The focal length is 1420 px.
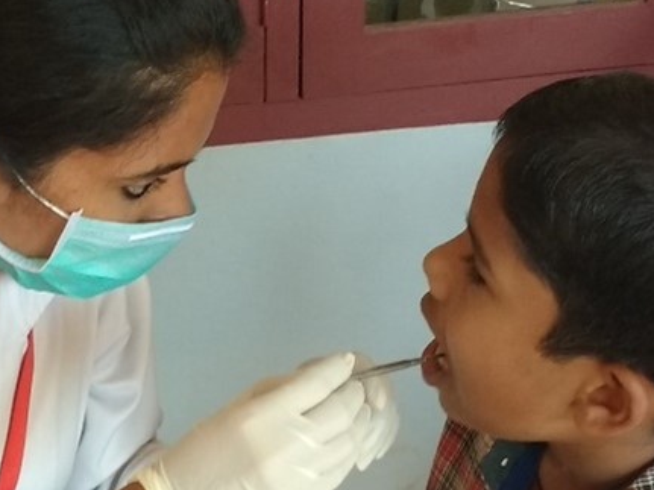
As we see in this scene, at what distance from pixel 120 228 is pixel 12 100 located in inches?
5.9

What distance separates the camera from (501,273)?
101 centimetres

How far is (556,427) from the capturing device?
103 centimetres

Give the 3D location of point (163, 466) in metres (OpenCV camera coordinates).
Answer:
(-0.11, 0.15, 0.93)

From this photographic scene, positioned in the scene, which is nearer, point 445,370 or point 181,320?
point 445,370

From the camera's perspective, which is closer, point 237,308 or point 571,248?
point 571,248

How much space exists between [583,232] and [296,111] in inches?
34.3

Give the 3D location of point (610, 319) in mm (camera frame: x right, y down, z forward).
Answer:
(181, 49, 973)

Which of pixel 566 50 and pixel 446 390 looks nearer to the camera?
pixel 446 390

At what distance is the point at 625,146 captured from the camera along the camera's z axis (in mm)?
967

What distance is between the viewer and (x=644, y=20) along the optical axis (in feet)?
6.09

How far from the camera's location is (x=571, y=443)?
1105mm

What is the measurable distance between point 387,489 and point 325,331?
1.01ft

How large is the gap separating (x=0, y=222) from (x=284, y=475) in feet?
1.01

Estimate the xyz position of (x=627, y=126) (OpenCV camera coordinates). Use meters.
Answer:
(0.19, -0.08, 0.98)

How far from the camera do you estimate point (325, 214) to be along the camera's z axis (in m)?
1.90

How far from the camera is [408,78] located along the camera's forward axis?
5.97 ft

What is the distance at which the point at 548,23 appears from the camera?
184 centimetres

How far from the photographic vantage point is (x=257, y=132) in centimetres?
179

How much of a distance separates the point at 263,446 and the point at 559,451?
11.8 inches

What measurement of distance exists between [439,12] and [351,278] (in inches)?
14.5
